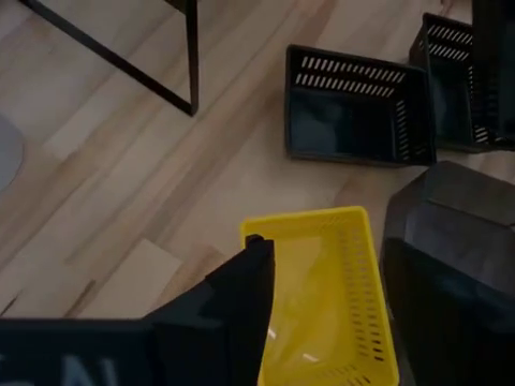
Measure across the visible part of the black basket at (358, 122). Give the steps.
Real size ≈ 15.3 cm
Opposite edges: (287, 100), (429, 114)
Apparent size = √((429 - 287)² + (114 - 100)²) = 143 px
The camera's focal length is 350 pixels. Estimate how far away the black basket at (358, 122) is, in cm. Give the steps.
Distance from the camera = focal length · real size / apparent size = 350 · 15.3 / 143 = 37.4 cm
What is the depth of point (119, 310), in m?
0.29
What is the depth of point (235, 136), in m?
0.35
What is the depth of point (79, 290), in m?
0.29
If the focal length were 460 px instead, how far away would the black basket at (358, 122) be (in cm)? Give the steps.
Distance from the camera = focal length · real size / apparent size = 460 · 15.3 / 143 = 49.2 cm
